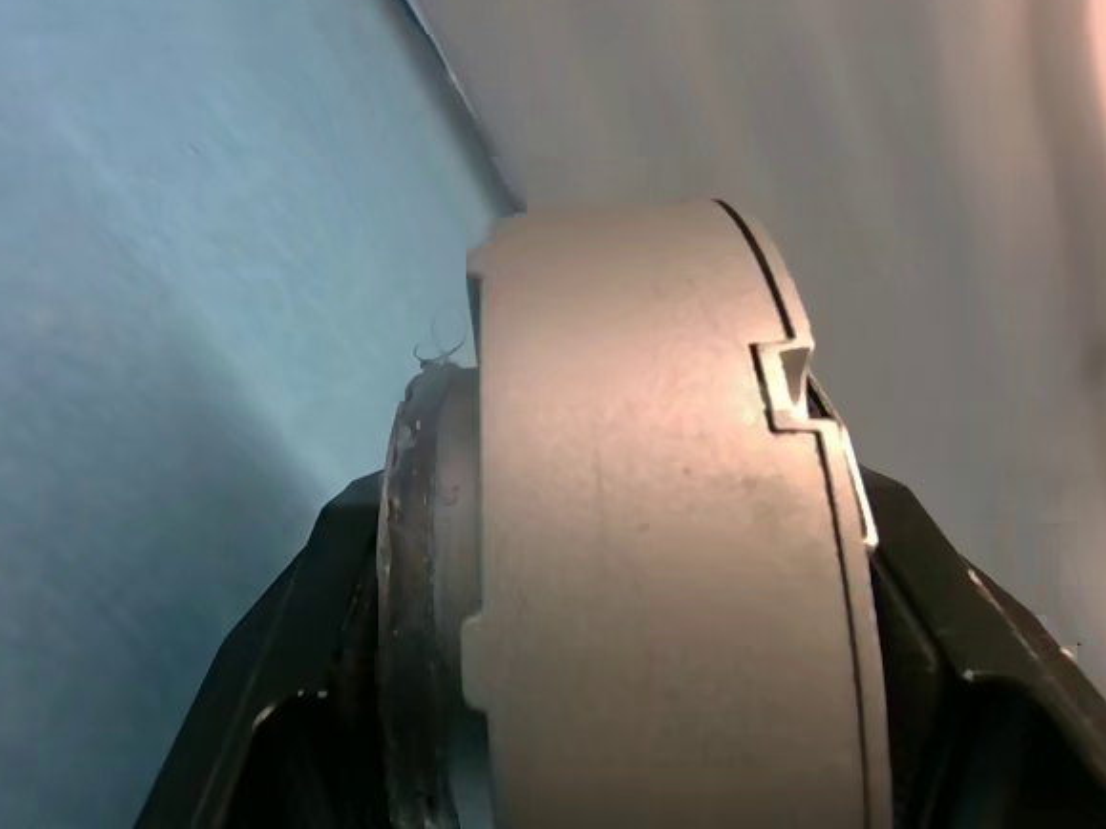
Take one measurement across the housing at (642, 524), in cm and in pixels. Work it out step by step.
Physical span ~ 3.2 cm
Endpoints: (482, 537), (857, 508)
Apparent span = sqrt((857 - 482)**2 + (537 - 508)**2) = 376 px
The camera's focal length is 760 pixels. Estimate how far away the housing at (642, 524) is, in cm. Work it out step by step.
Depth = focal length * physical span / apparent span = 760 * 3.2 / 376 = 6.5 cm
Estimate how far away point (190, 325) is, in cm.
16.2
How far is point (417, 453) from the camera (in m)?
0.07
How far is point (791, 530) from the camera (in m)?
0.06
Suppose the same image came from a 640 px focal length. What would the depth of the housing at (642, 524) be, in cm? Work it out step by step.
Depth = focal length * physical span / apparent span = 640 * 3.2 / 376 = 5.4 cm
